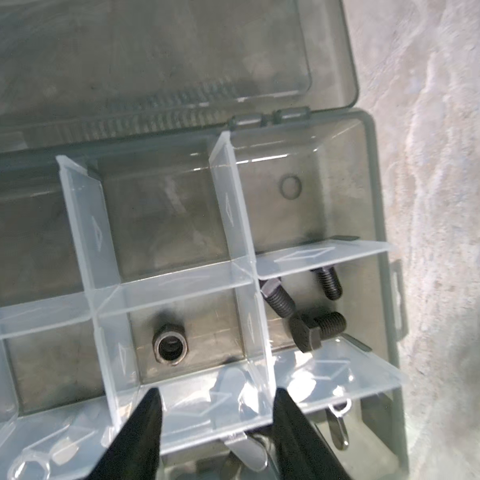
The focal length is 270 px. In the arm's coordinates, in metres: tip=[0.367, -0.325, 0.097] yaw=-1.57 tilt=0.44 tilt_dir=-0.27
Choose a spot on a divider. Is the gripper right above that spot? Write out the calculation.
Divider: pixel (237, 208)
Spot straight below the gripper: (197, 322)
Offset right in the picture ≈ 0.014 m
Offset up in the picture ≈ 0.066 m
Picture right, in the arm's axes = (cos(yaw), sin(yaw)) = (cos(-1.57), sin(-1.57)) = (0.001, -1.000)
Picture up, in the arm's axes = (-sin(yaw), cos(yaw)) = (1.000, 0.001)
Move = offset right × picture right + offset up × picture up = 0.014 × (0.001, -1.000) + 0.066 × (1.000, 0.001) = (0.066, -0.014) m
Target = tip + move = (0.367, -0.325) + (0.066, -0.014) = (0.433, -0.339) m
Length of the move = √(0.066² + (-0.014)²) = 0.067 m
Lined up (within 0.02 m)? 0.067 ≥ 0.02, so no
